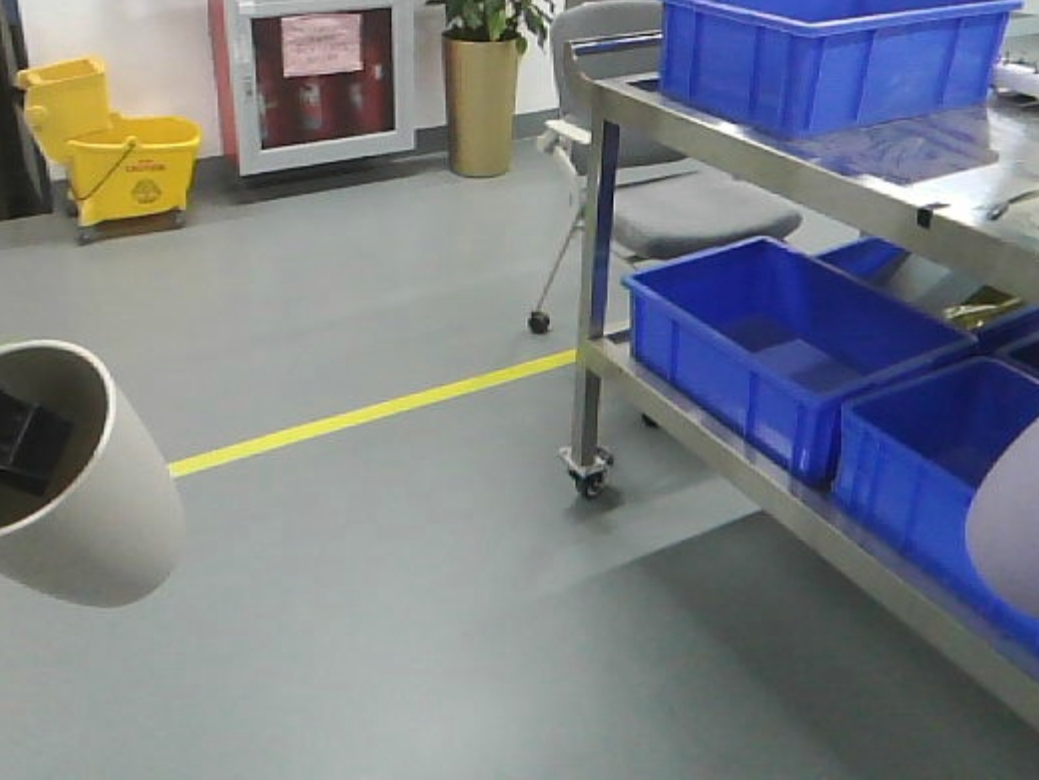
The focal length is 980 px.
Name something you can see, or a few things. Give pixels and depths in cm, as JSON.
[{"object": "beige plastic cup", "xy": [108, 527], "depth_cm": 35.2}]
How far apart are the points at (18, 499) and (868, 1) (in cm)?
179.0
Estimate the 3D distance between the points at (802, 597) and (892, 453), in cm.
59.6
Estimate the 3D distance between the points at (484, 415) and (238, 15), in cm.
173.7
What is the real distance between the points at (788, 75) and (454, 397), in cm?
125.4
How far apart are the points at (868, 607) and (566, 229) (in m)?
1.087
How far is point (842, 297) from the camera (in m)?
1.781
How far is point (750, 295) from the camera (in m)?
1.962
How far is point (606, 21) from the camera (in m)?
2.492
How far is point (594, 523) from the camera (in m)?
1.993
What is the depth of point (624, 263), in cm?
229.3
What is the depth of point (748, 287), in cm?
195.7
